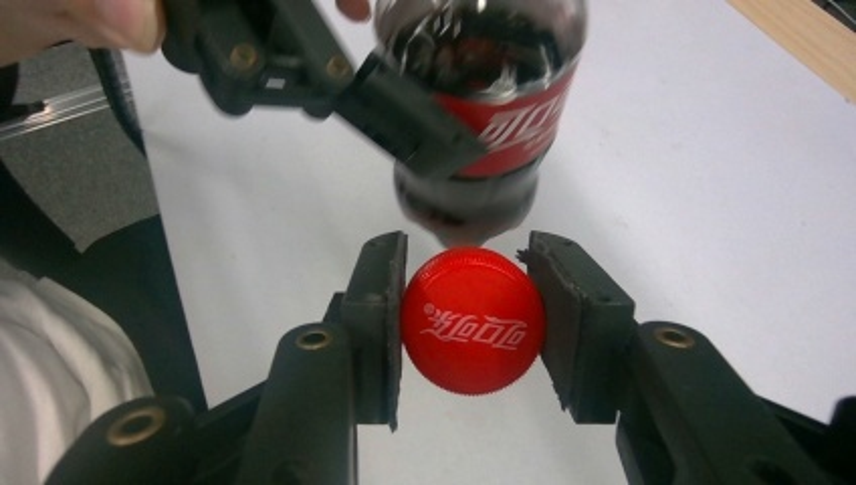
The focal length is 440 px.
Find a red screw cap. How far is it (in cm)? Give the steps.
Position in the image: (469, 336)
Endpoints: (473, 247), (473, 395)
Size in pixels = 395 - 247 = 148 px
Real size ≈ 3.0 cm
Depth = focal length · real size / size in pixels = 440 · 3.0 / 148 = 8.9 cm
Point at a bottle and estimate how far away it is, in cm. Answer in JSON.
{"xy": [485, 104], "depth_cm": 11.5}
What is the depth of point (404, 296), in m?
0.091
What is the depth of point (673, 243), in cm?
28.4
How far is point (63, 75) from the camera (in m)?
1.270
